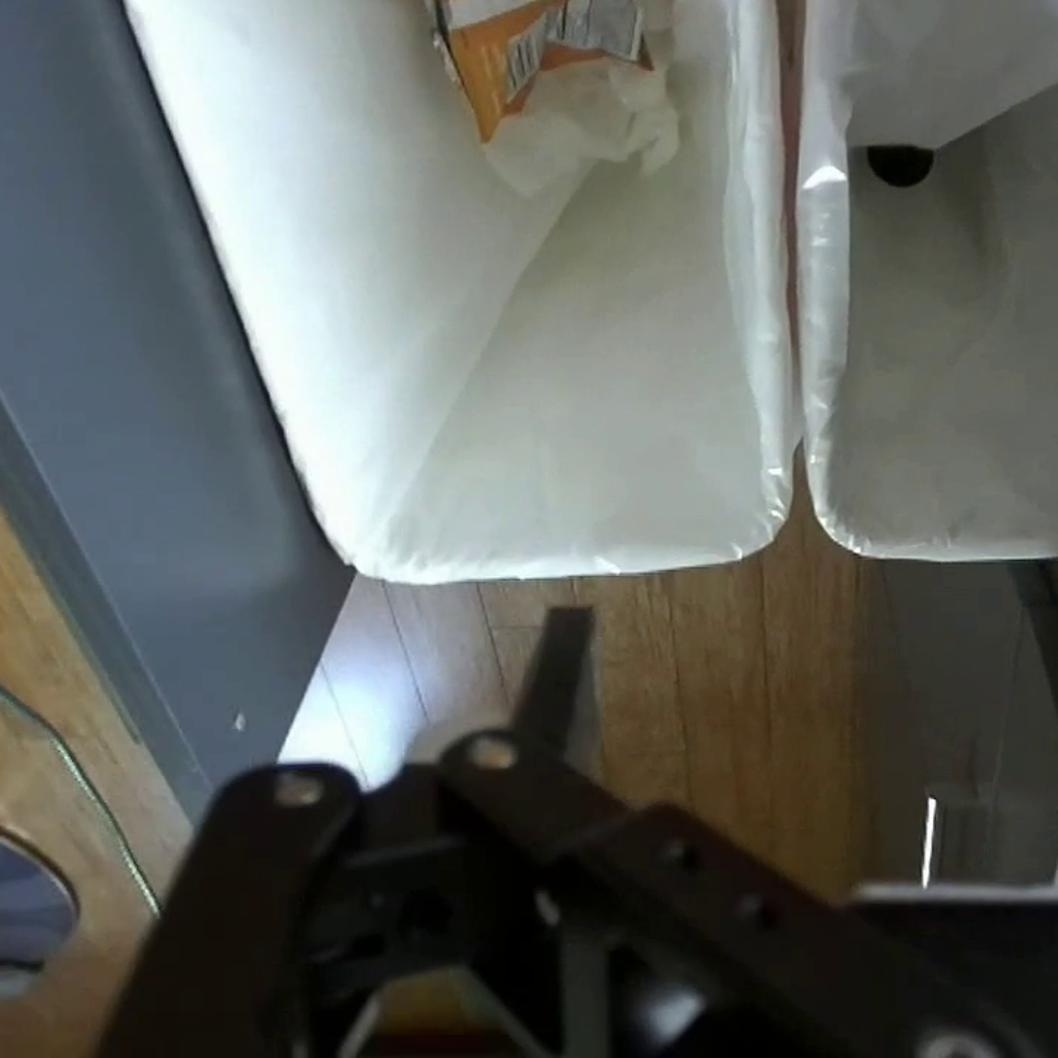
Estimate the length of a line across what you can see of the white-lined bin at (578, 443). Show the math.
Real size: about 27.9 cm
Edge pixels: (233, 294), (783, 267)
Size in pixels = sqrt((783 - 233)^2 + (294 - 267)^2) = 551 px
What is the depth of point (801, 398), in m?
0.60
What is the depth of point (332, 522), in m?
0.63
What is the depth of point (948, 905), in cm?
9.5
